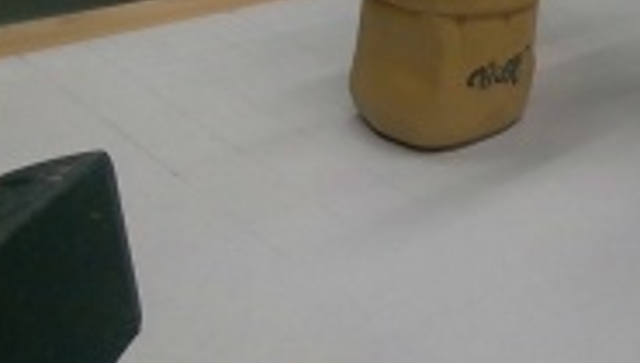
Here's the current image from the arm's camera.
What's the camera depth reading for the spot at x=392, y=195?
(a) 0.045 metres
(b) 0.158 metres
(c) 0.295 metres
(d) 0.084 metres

c

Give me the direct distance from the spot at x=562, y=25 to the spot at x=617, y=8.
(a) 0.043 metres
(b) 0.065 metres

b

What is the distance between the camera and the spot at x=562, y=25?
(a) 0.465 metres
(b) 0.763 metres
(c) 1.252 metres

a

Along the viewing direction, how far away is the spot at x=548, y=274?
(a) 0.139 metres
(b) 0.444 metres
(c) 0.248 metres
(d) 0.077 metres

c

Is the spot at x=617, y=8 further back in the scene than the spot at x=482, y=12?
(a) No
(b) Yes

b

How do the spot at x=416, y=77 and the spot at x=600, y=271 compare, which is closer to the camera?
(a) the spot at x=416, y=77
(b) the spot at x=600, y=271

b

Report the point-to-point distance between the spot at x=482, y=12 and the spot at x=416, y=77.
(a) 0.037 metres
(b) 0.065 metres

a

